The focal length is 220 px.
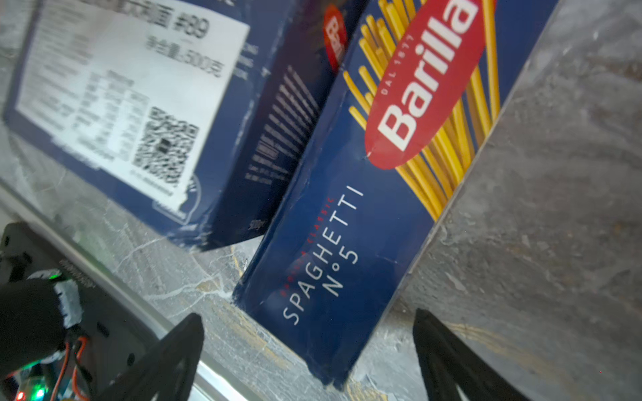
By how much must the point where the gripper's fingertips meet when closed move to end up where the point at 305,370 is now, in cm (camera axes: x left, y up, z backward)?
(0.2, -5.1, -4.6)

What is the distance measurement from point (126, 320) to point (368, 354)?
18.3 centimetres

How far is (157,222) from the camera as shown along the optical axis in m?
0.082

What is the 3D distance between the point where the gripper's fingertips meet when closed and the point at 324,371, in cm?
2.6

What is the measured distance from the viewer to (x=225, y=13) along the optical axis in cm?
7.7

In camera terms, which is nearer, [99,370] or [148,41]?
[148,41]

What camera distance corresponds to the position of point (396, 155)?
0.306ft

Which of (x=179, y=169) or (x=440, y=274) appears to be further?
(x=440, y=274)

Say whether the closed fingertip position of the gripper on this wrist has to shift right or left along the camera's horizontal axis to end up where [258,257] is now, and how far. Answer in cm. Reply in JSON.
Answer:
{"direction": "left", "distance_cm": 2.6}

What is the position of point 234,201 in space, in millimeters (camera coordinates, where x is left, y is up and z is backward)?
(28, -1, -86)

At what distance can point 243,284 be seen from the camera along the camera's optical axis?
0.117 metres

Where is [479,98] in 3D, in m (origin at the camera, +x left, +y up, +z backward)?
(-0.068, 0.036, -0.088)

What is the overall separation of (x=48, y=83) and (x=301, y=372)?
192 mm

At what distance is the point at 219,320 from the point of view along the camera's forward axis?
0.160 metres

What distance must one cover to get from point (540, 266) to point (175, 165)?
0.561ft

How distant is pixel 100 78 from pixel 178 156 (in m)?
0.049

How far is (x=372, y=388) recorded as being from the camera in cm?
13.0

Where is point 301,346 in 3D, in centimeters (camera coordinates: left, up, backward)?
(0.3, -6.5, -10.6)

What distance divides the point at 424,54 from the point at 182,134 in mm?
98

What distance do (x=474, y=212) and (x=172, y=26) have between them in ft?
0.516

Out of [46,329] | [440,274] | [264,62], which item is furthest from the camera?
[46,329]

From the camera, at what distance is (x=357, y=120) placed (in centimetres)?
9.9

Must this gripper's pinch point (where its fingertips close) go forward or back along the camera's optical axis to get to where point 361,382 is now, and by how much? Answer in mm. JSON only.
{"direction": "forward", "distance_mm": 37}

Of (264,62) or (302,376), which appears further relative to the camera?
(302,376)

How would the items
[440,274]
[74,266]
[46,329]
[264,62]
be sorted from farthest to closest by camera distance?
[74,266]
[46,329]
[440,274]
[264,62]

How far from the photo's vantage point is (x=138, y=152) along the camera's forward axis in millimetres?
84

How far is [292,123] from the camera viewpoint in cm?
9.9
